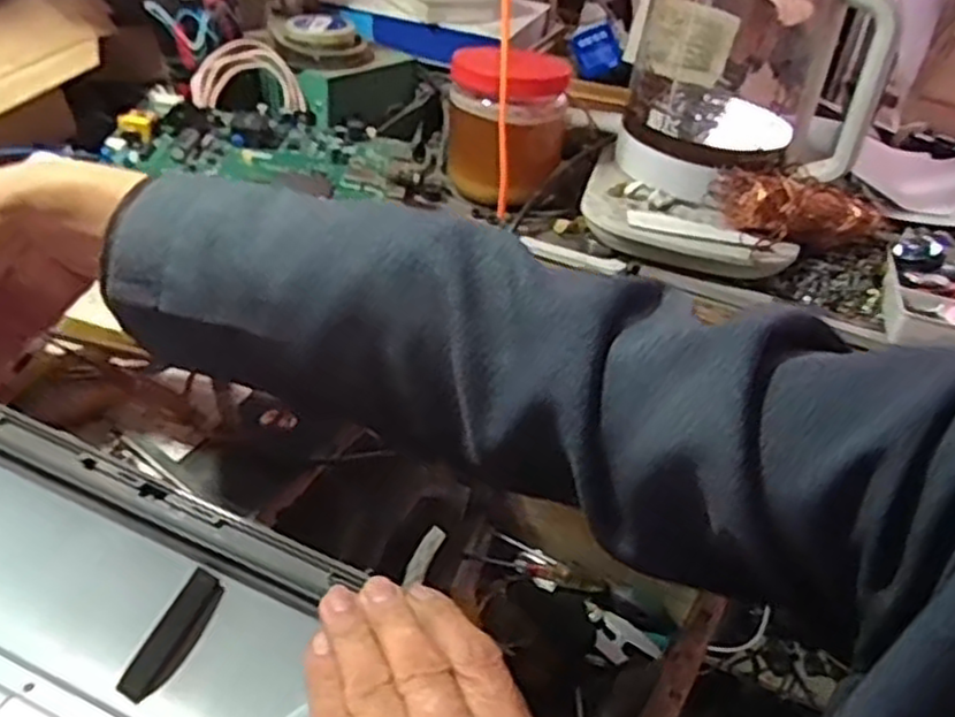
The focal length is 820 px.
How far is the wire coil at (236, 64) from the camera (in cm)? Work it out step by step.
Edges: (189, 87), (302, 92)
Actual size ≈ 9.0 cm
Size in pixels = sqrt((302 - 189)^2 + (92 - 87)^2) = 113 px
Depth = focal length * actual size / size in pixels = 820 * 9.0 / 113 = 65.3 cm
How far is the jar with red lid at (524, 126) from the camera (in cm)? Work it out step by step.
Edges: (511, 47), (511, 207)
Actual size ≈ 12.7 cm
Size in pixels = 207 - 47 = 160 px
Depth = focal length * actual size / size in pixels = 820 * 12.7 / 160 = 65.1 cm
